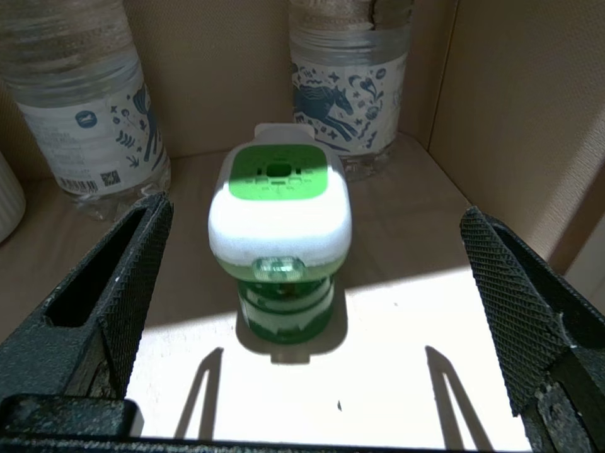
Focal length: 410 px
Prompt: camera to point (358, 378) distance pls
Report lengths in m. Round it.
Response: Point (358, 378) sits about 0.17 metres away.

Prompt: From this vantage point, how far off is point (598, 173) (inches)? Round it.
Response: I'd say 7 inches.

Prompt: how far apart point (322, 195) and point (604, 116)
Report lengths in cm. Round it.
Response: roughly 12 centimetres

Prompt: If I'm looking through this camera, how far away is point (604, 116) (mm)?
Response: 160 millimetres, roughly.

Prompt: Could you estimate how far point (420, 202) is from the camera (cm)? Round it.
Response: 25 centimetres or so.

